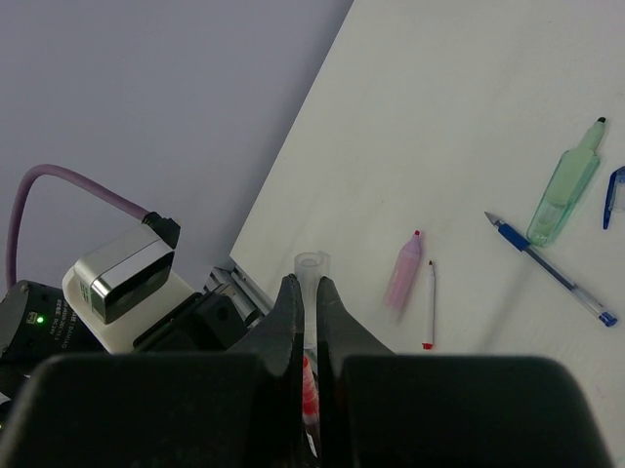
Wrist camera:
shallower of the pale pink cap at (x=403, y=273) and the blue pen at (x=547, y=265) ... blue pen
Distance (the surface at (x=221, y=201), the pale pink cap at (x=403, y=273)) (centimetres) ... 43.3
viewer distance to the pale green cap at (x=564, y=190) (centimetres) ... 30.6
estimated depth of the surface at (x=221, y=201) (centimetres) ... 72.2
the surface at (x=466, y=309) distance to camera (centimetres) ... 34.8
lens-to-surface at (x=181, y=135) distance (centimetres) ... 64.5
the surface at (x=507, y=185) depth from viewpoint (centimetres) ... 35.5
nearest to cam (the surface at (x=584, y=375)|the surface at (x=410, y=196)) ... surface at (x=584, y=375)
